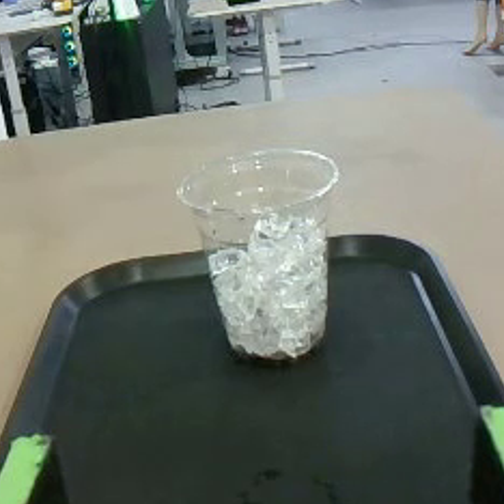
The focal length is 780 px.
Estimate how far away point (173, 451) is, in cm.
37.4
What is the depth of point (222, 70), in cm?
457.2
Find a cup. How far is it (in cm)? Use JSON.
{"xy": [285, 222], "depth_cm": 39.6}
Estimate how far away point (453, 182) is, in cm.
63.2
